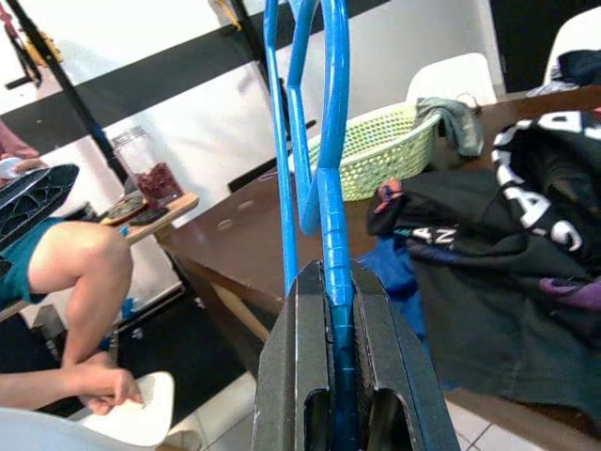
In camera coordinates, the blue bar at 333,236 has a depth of 93 mm.
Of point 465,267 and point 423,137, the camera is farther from point 423,137.
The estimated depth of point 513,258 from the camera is 248 mm.
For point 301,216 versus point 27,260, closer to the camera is point 301,216.
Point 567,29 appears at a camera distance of 1087 mm.
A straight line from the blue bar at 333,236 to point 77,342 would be 995 mm long.
